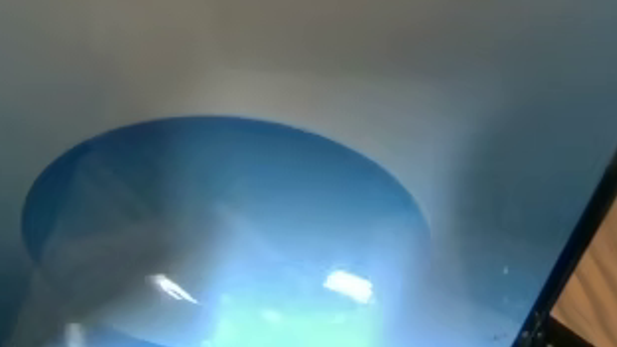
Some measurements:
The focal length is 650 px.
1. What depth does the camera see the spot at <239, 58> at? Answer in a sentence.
By my estimate, the spot at <239, 58> is 5.9cm from the camera.
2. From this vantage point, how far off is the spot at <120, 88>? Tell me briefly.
The spot at <120, 88> lies at roughly 6.0cm from the camera.
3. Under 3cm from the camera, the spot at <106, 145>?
no
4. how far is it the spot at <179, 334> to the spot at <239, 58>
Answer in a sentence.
The spot at <179, 334> and the spot at <239, 58> sit about 4.3cm from each other.
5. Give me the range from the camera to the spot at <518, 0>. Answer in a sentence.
The spot at <518, 0> has a depth from the camera of 5.5cm.
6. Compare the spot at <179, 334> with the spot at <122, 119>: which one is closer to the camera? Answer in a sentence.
The spot at <179, 334> and the spot at <122, 119> differ in depth, and the closer of them is the spot at <122, 119>.
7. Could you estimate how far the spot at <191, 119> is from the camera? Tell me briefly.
The depth of the spot at <191, 119> is 6.3cm.
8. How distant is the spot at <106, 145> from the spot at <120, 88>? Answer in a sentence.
A string stretched from the spot at <120, 88> to the spot at <106, 145> would measure 0.8cm.
